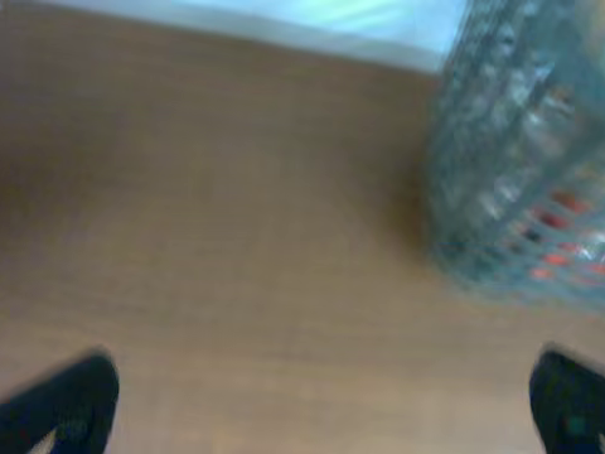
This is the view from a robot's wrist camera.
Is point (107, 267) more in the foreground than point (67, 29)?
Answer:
Yes.
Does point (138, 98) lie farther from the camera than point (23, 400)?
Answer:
Yes.
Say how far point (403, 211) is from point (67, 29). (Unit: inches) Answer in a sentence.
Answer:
Point (403, 211) and point (67, 29) sit about 18 inches from each other.
